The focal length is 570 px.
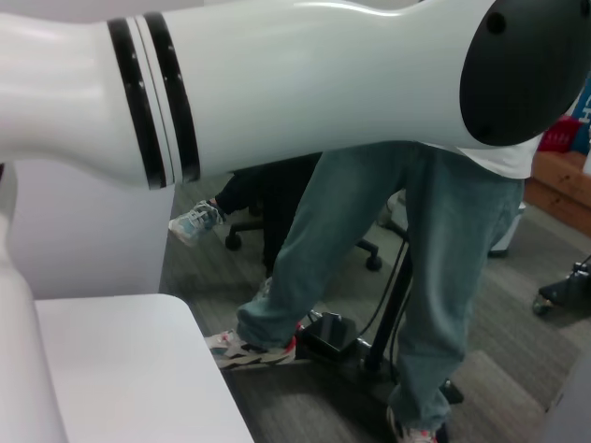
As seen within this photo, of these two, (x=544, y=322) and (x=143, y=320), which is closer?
(x=143, y=320)

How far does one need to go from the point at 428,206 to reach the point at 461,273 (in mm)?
158

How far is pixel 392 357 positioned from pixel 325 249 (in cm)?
44.2

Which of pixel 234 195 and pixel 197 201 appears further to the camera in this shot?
pixel 197 201

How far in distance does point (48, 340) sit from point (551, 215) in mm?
3294

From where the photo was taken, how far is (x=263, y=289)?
74.22 inches

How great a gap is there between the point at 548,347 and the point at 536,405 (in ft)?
1.216

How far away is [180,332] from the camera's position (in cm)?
56.7

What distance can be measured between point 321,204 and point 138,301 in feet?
2.317

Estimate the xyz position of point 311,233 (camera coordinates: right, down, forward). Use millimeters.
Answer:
(37, 26, 1284)

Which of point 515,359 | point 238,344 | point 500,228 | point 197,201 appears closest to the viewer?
point 500,228

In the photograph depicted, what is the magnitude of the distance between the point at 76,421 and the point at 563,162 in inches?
131.93

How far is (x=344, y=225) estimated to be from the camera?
125.3 centimetres

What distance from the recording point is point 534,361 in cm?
198.6

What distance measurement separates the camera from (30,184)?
0.542 metres

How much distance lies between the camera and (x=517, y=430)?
165.8cm

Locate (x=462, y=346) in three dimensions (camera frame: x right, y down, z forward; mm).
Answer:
(369, 277, 1273)

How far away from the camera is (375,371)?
5.285 feet

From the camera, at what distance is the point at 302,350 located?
164.0cm

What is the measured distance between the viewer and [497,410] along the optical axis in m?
1.716

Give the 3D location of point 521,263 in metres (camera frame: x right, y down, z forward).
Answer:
(1.044, 0.193, 2.671)

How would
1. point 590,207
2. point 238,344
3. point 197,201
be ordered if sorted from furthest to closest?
point 590,207 → point 197,201 → point 238,344
